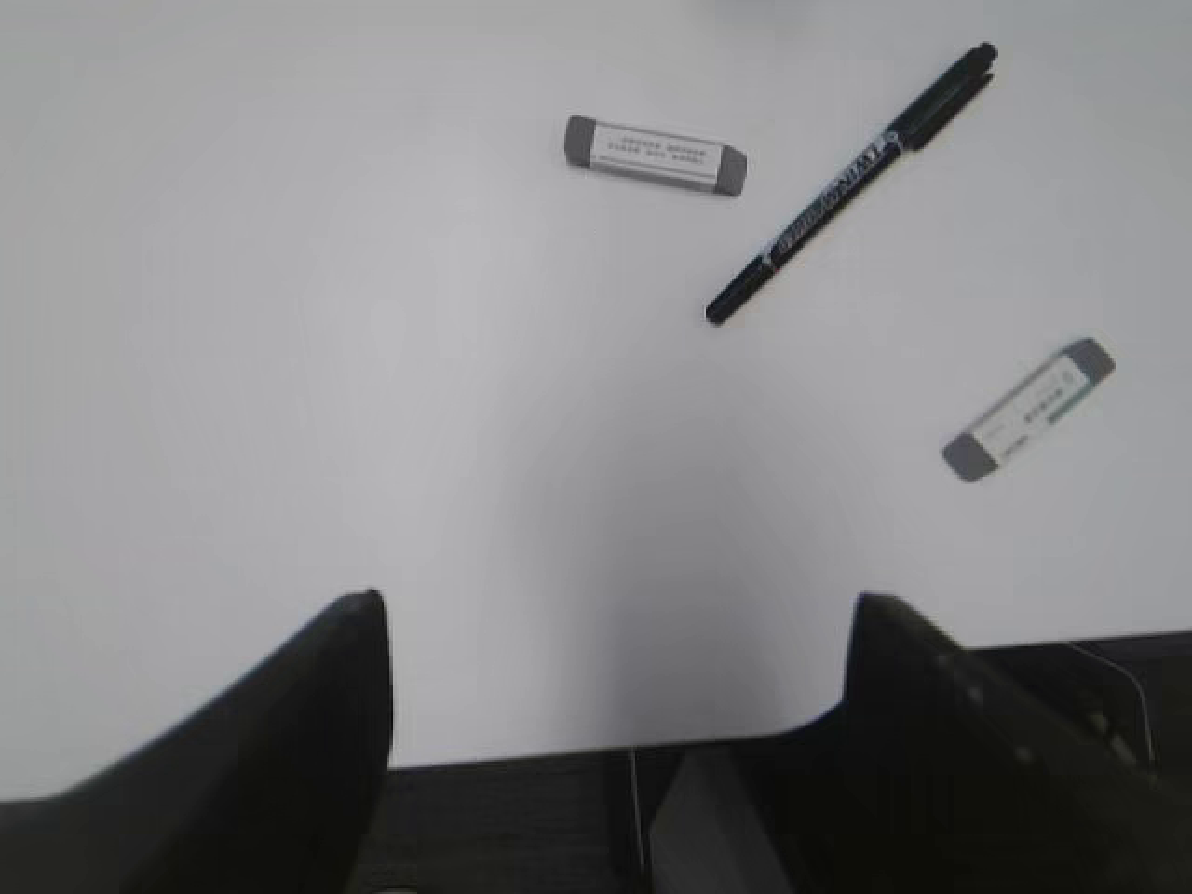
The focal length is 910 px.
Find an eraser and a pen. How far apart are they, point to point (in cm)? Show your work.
Eraser: at (690, 162), depth ≈ 32.3 cm
Pen: at (965, 79), depth ≈ 32.5 cm
Offset across the image ≈ 10.1 cm
Depth offset = 32.5 - 32.3 = 0.2 cm
Distance = sqrt(offset across the image^2 + depth offset^2) = sqrt(10.1^2 + 0.2^2) = 10.1 cm
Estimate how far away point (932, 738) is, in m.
0.093
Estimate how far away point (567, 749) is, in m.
0.327
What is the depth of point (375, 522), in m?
0.328
